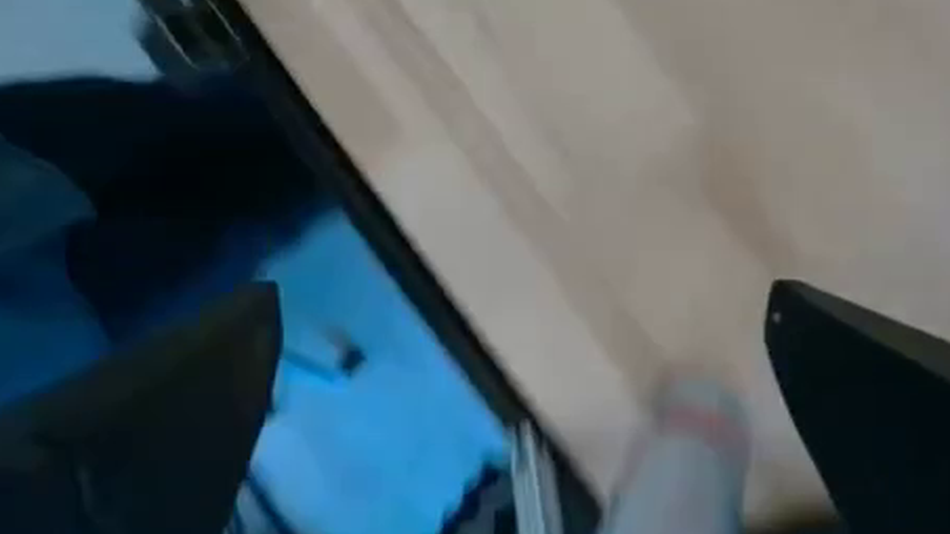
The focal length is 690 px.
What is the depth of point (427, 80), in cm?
38.8
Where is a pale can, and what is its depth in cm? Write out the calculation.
Pixel: (690, 450)
Endpoints: (620, 472), (745, 486)
Size in the image = sqrt((745 - 620)^2 + (486 - 472)^2) = 126 px
Real size: about 6.3 cm
Depth = focal length * real size / size in the image = 690 * 6.3 / 126 = 34.5 cm
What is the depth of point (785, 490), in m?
0.37
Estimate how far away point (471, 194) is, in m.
0.40
